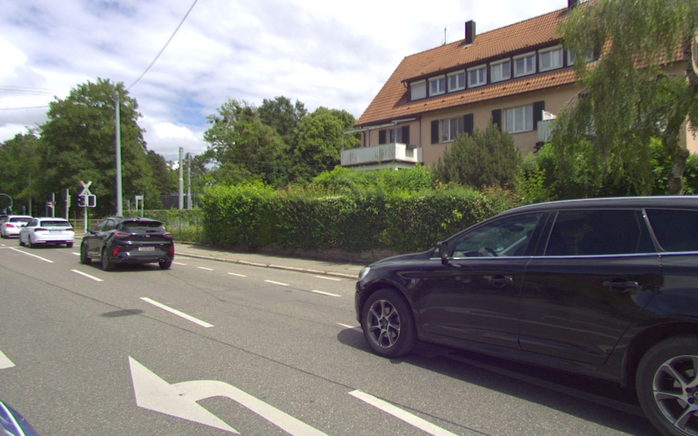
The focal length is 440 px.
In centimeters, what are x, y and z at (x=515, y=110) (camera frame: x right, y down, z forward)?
(834, -523, 2165)

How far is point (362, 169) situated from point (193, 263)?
12434mm

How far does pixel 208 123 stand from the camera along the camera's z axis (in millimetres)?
59184

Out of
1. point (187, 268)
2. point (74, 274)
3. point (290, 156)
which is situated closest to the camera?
point (74, 274)

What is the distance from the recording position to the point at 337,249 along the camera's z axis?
14.9 metres

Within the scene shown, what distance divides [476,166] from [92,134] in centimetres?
5064

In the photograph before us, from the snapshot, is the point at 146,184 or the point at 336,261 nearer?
the point at 336,261

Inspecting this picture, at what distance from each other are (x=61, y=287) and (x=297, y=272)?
547cm

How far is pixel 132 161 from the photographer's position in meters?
54.9

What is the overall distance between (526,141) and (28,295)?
19.8m

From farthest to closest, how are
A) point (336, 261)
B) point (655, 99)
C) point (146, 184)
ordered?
point (146, 184) > point (336, 261) > point (655, 99)

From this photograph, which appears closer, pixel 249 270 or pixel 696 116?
pixel 696 116

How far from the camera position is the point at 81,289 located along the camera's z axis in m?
8.73

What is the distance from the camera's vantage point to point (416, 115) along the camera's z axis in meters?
25.4

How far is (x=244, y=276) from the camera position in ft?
37.9

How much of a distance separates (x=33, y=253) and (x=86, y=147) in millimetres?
41792

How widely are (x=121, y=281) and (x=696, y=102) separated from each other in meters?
12.5

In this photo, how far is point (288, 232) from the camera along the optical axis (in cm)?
1630

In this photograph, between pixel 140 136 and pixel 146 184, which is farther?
pixel 140 136

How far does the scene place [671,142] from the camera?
29.3 feet

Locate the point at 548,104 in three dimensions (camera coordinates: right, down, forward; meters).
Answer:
(9.31, -5.16, 20.21)

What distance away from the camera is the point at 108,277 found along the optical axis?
10.8 m

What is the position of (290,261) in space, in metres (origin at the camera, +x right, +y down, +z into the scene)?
(-1.93, 1.39, 14.75)
